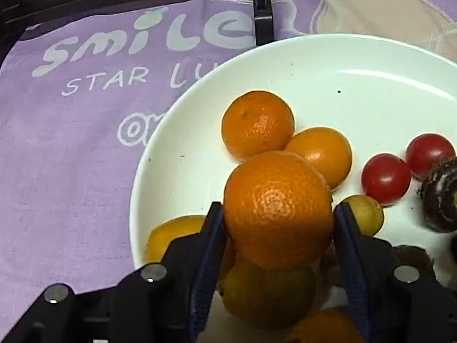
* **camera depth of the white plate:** 0.240 m
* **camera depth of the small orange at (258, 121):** 0.186 m
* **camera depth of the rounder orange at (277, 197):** 0.106 m
